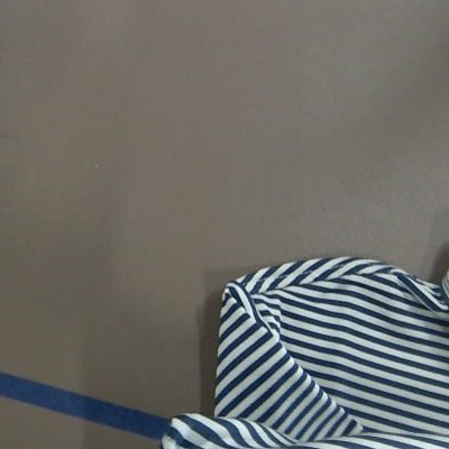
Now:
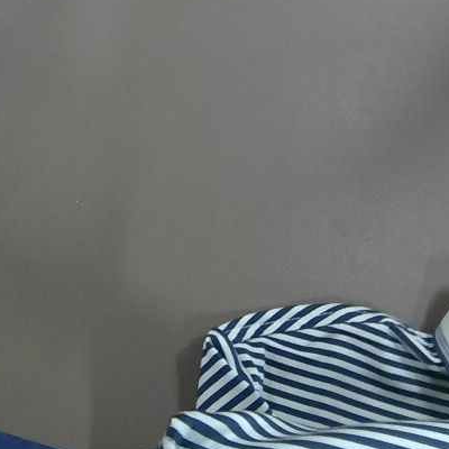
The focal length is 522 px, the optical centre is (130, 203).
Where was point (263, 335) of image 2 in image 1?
[278, 287]
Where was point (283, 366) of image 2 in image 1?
[297, 316]
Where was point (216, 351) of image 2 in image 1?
[234, 301]
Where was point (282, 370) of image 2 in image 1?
[296, 320]
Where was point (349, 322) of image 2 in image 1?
[360, 273]
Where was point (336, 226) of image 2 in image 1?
[345, 185]
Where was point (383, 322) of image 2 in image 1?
[392, 273]
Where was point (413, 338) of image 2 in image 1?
[421, 287]
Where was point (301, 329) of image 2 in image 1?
[314, 281]
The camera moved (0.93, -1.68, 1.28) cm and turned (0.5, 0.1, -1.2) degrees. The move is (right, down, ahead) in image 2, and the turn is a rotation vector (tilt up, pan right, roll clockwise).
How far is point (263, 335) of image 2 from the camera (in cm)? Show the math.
Same point in image 1: (278, 287)
Lens distortion: small
With the camera's turn undone = (278, 287) rotated by (-0.5, -0.1, 1.2) degrees = (275, 295)
Disparity in y = 295 − 335 = -40 px
Pixels from centre = 295 − 203 = 92 px
Depth = (focal length × move down − pixels from centre × move ahead) ÷ disparity = (522 × (-1.68) − 92 × 1.28) ÷ (-40) = (-876.96 − 117.76) ÷ (-40) = -994.72 ÷ (-40) = 24.9 cm
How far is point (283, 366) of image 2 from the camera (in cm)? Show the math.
Same point in image 1: (297, 316)
Lens distortion: small
With the camera's turn undone = (297, 316) rotated by (-0.5, -0.1, 1.2) degrees = (294, 324)
Disparity in y = 324 − 366 = -42 px
Pixels from centre = 324 − 203 = 121 px
Depth = (focal length × move down − pixels from centre × move ahead) ÷ disparity = (522 × (-1.68) − 121 × 1.28) ÷ (-42) = (-876.96 − 154.88) ÷ (-42) = -1031.84 ÷ (-42) = 24.6 cm
